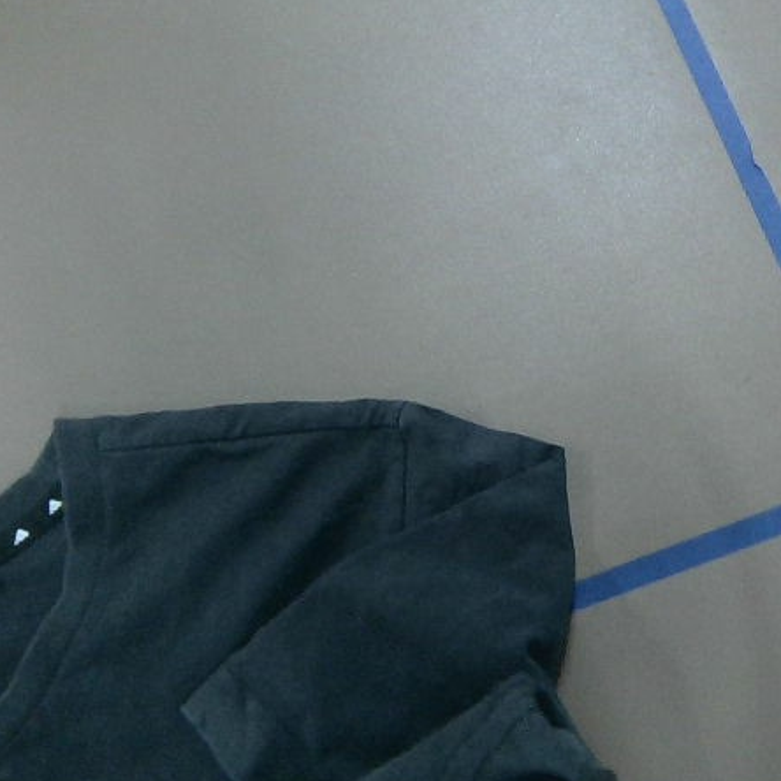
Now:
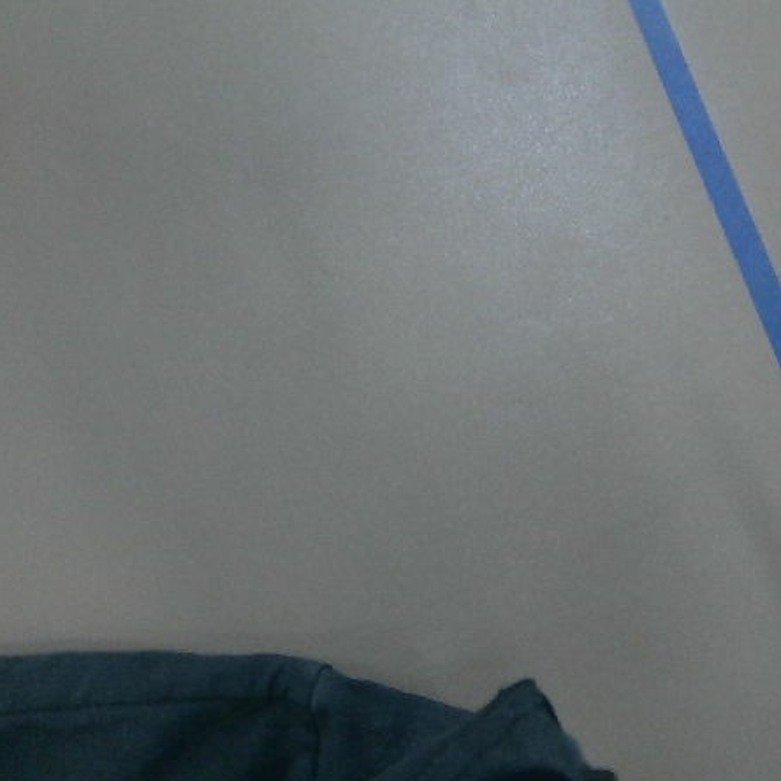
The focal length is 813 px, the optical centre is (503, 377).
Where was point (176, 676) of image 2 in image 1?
[306, 413]
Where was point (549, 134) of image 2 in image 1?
[559, 19]
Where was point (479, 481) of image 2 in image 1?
[514, 274]
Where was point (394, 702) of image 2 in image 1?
[458, 424]
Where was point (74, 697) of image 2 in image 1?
[236, 431]
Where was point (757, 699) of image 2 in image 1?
[723, 414]
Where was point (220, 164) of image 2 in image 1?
[316, 62]
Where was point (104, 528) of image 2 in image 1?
[249, 323]
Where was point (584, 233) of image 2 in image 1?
[587, 90]
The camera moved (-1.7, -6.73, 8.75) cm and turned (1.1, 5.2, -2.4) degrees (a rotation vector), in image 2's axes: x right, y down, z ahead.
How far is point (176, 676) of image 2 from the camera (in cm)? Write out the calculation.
Same point in image 1: (306, 413)
Lens distortion: small
Without the rotation = (306, 413) rotated by (-1.1, -5.2, 2.4) degrees = (224, 420)
Disparity in y = 420 - 676 = -256 px
Pixels from centre = 420 - 377 = 43 px
Depth = (focal length * move down - pixels from centre * move ahead) / disparity = (813 * (-6.73) - 43 * 8.75) / (-256) = (-5471.49 - 376.25) / (-256) = -5847.74 / (-256) = 22.8 cm
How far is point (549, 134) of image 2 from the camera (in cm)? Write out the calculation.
Same point in image 1: (559, 19)
Lens distortion: small
Without the rotation = (559, 19) rotated by (-1.1, -5.2, 2.4) degrees = (499, 40)
Disparity in y = 40 - 134 = -94 px
Pixels from centre = 40 - 377 = -337 px
Depth = (focal length * move down - pixels from centre * move ahead) / disparity = (813 * (-6.73) - (-337) * 8.75) / (-94) = (-5471.49 - (-2948.75)) / (-94) = -2522.74 / (-94) = 26.8 cm
